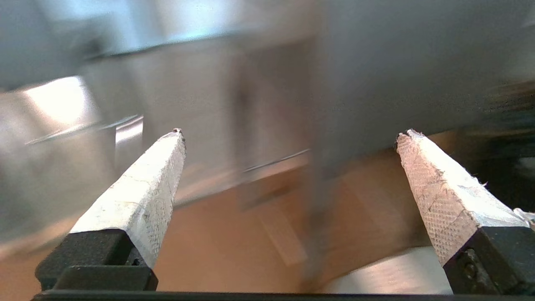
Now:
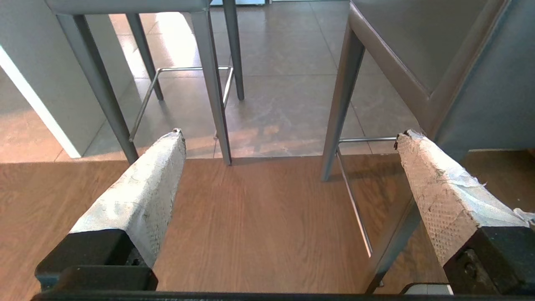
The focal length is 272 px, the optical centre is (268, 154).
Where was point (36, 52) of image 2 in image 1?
out of view
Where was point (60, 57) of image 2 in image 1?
out of view
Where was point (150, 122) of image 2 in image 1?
[49, 198]
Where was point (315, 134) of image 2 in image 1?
[232, 168]
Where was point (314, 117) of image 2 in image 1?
[228, 152]
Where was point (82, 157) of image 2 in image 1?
out of view
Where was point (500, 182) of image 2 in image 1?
[388, 172]
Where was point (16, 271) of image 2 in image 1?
out of view
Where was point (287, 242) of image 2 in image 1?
[228, 281]
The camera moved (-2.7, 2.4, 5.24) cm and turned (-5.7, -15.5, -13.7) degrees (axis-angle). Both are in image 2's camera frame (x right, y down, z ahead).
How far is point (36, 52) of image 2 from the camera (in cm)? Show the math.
In image 1: out of view, so can't triangulate
Depth by eye ≈ 82.0 cm
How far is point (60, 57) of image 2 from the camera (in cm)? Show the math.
In image 1: out of view, so can't triangulate
Depth by eye ≈ 91.7 cm
